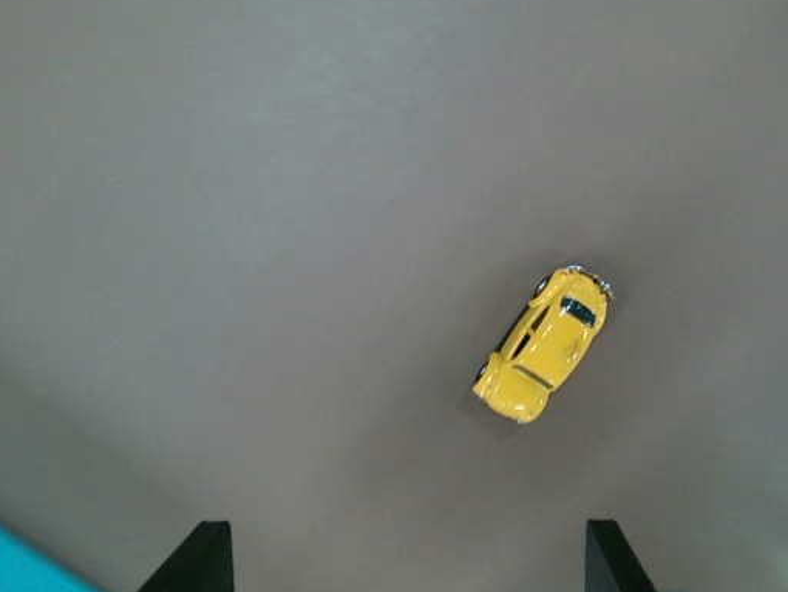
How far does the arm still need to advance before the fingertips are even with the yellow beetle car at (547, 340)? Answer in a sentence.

Depth-wise, along the approach, the yellow beetle car at (547, 340) lies in front of the fingers by 20.4 cm.

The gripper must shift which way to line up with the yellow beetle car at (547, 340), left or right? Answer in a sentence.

To line up with the yellow beetle car at (547, 340), the gripper must shift right.

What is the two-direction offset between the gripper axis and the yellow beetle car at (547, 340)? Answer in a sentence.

The alignment correction needed for the yellow beetle car at (547, 340) in the tool frame is 7.1 cm right and 2.3 cm up.

